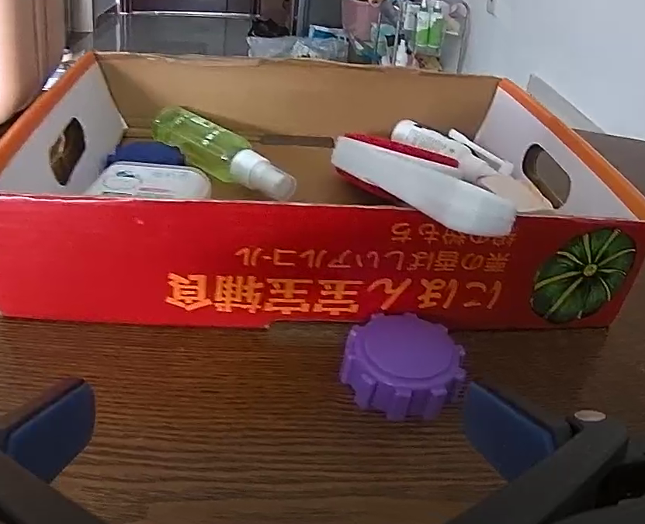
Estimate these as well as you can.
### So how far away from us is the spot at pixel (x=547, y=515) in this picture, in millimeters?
Looks like 68 mm.

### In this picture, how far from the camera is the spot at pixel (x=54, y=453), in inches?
Roughly 4.2 in from the viewpoint.

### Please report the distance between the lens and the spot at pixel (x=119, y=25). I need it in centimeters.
It's about 384.8 cm away.

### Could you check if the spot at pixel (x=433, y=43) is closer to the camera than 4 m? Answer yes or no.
yes

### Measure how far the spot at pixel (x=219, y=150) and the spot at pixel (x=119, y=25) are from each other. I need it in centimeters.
Around 411.2 cm.

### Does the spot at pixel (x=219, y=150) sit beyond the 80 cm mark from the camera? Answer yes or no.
no

